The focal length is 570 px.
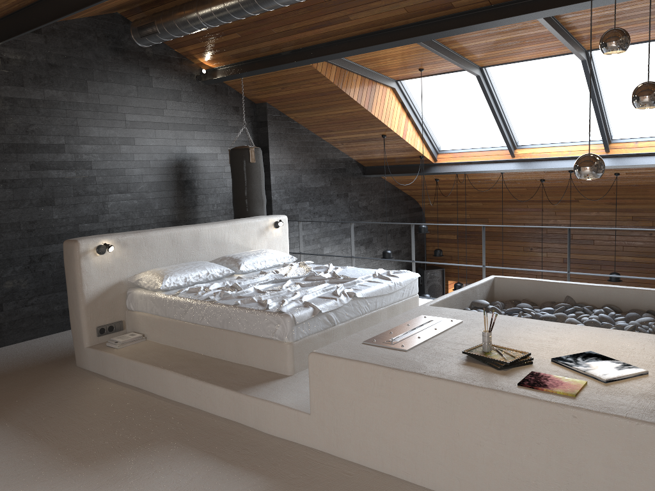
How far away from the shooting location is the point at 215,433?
3.52 meters

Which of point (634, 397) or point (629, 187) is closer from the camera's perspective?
point (634, 397)

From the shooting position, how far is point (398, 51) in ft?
22.7

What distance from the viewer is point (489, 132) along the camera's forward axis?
8630 mm

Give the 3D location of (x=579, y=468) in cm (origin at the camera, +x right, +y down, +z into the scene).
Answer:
(104, 92, 233)

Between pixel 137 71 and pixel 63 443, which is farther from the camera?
pixel 137 71

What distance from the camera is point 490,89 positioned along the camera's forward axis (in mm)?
7744

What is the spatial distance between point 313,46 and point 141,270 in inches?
124

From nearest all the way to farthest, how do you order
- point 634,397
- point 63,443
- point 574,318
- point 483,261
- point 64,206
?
point 634,397
point 63,443
point 574,318
point 64,206
point 483,261

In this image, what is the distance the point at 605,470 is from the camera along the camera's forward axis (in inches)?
89.5

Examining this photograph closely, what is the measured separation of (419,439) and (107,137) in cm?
517

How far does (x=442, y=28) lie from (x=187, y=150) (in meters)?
3.61

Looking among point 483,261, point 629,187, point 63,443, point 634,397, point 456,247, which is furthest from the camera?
point 456,247

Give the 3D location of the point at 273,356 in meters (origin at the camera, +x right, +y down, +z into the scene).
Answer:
(-0.38, 0.78, 3.96)

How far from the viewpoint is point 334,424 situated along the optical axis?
3153 mm

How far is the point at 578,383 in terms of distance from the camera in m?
2.54

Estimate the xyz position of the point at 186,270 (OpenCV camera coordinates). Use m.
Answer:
(-1.26, 0.23, 5.05)

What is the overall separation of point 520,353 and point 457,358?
323 mm

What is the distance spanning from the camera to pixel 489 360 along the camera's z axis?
2847mm

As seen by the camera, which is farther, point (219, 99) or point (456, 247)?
point (456, 247)

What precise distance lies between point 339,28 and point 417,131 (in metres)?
3.27

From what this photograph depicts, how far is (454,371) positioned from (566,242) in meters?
8.45

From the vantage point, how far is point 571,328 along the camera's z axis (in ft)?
11.2
